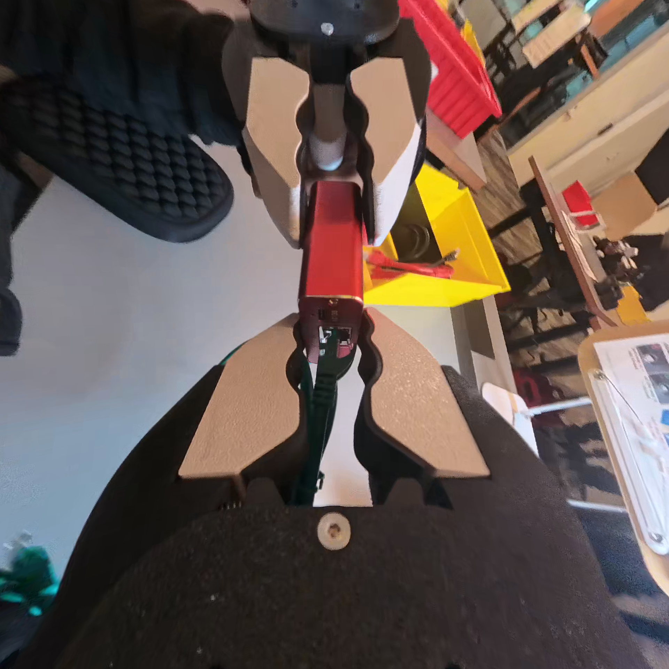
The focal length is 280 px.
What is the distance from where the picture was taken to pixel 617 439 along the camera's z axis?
0.36 meters

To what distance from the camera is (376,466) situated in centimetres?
7.3

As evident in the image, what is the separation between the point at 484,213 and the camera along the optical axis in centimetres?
319.1

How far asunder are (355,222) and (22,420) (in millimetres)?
240

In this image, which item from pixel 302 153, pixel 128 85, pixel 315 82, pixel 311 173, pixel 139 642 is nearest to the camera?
pixel 139 642

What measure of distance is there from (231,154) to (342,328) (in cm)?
35.9

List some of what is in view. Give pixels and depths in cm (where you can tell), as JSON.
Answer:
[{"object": "red cord", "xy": [409, 269]}, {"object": "yellow bin", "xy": [452, 286], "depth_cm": 38.9}]

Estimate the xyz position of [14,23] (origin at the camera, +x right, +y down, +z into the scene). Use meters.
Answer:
(-0.222, -0.217, 0.195)

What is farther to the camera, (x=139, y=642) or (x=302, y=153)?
(x=302, y=153)

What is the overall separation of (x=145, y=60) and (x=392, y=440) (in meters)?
0.31

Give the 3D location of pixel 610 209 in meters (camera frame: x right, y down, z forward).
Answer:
(1.612, -0.730, 1.640)

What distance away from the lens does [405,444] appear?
0.07m

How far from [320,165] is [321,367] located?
13.4 cm

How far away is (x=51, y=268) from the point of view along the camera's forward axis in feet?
0.70

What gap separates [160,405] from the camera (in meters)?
0.22

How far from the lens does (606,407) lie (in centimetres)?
37.4

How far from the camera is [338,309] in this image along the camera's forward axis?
3.89 inches

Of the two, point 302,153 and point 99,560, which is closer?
point 99,560
